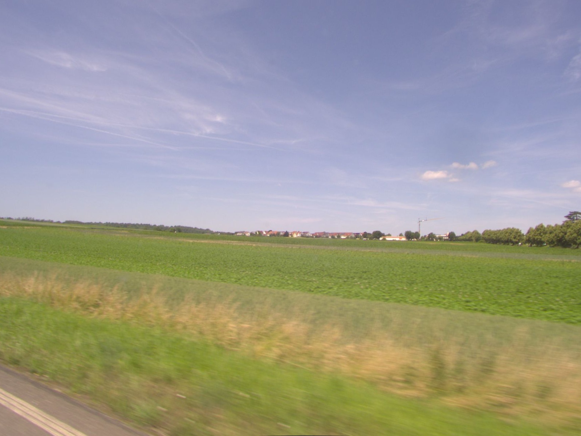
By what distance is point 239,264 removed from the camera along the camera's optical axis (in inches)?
1305

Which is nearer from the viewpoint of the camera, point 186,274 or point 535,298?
point 535,298

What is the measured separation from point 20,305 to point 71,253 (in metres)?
37.7

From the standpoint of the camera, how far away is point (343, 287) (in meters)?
19.5

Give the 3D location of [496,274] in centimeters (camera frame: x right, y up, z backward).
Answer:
(1807, -479, -3046)

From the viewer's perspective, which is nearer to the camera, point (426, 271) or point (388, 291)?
point (388, 291)

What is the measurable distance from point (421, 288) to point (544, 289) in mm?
8210

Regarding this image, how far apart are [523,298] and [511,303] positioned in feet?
5.68

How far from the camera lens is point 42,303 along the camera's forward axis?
22.1ft

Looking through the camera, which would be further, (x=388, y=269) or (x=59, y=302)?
(x=388, y=269)

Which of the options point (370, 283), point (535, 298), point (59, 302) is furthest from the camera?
point (370, 283)

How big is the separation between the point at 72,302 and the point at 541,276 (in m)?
33.5

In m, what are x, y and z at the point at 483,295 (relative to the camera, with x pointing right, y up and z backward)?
(10.02, -3.86, -18.10)

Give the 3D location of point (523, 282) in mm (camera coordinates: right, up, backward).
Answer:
(16285, -4348, -24292)

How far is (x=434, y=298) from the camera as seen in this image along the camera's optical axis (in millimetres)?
16396

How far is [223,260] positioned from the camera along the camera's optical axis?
36555mm

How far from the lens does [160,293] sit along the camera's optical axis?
1399cm

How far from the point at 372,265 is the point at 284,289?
2002 cm

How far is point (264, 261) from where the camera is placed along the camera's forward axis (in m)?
37.1

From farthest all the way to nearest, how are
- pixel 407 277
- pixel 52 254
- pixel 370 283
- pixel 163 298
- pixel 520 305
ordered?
pixel 52 254
pixel 407 277
pixel 370 283
pixel 520 305
pixel 163 298

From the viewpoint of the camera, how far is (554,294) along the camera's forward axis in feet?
62.4

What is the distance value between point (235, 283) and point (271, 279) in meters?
2.39

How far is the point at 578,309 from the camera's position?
1442 centimetres
